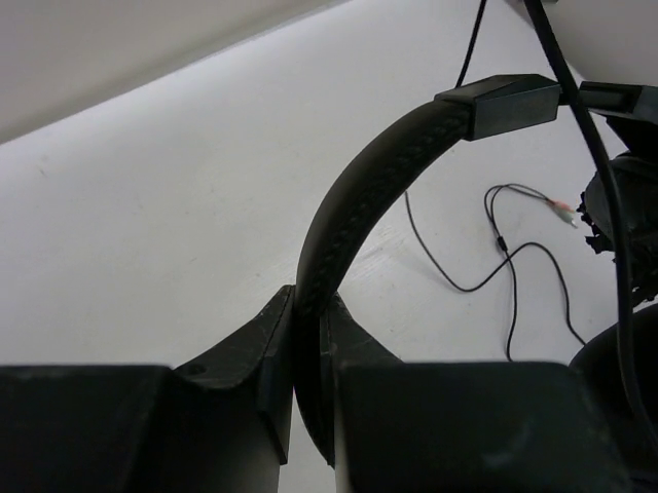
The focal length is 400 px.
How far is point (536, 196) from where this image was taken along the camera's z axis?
1.929ft

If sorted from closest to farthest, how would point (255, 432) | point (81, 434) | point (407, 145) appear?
point (81, 434) → point (255, 432) → point (407, 145)

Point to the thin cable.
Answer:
[465, 291]

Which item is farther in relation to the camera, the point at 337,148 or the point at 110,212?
the point at 337,148

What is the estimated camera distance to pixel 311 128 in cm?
58.1

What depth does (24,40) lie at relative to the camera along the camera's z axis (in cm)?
44.6

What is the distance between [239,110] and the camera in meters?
0.577

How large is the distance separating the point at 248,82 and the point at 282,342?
0.583 m

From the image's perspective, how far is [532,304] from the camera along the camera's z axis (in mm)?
531

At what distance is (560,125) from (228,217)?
0.539 meters

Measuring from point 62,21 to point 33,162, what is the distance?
0.581 feet

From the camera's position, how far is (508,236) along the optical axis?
56.1cm

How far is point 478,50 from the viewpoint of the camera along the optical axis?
26.56 inches

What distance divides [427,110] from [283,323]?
2.83 inches

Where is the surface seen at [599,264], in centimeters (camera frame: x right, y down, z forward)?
(38.0, 1.7, 56.4)

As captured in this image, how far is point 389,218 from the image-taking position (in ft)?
1.799

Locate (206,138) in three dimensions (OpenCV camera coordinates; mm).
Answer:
(-174, -158, 555)

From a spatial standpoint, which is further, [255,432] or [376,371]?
[255,432]

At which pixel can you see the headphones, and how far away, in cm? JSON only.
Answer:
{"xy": [360, 195], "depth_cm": 11.0}
